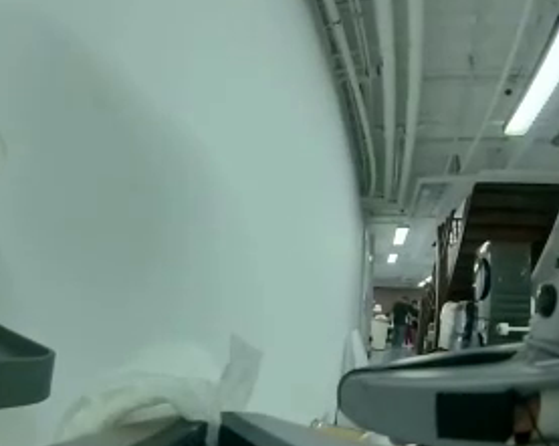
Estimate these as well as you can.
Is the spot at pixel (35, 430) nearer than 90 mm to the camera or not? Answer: no
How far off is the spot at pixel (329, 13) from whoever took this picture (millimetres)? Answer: 1406 mm
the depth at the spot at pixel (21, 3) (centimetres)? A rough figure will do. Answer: 15 cm
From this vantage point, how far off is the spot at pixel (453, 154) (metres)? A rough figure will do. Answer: 3.14 m
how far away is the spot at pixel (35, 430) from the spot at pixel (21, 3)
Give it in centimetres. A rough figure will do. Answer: 34 cm
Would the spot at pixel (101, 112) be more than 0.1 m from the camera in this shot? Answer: yes
